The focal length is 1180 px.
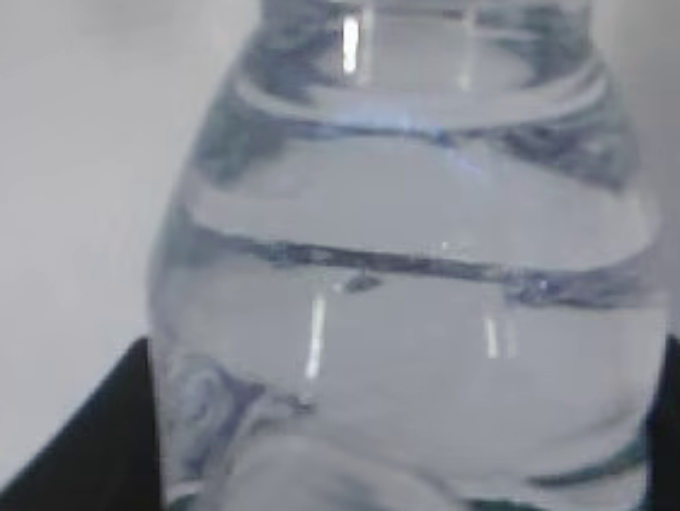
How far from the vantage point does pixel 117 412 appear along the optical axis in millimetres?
101

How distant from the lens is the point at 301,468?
0.093 metres

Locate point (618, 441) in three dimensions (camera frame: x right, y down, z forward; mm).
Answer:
(22, 15, 97)

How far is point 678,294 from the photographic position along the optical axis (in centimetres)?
21.4

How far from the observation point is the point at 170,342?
3.99 inches

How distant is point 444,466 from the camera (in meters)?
0.093

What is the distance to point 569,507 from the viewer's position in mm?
95

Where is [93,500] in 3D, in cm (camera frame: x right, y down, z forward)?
(-1.8, 1.7, 8.9)

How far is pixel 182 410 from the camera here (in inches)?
4.04

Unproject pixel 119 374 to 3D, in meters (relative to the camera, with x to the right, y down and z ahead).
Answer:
(-0.020, 0.010, 0.111)

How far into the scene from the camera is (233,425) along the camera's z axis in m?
0.098

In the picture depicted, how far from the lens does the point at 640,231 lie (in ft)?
0.689
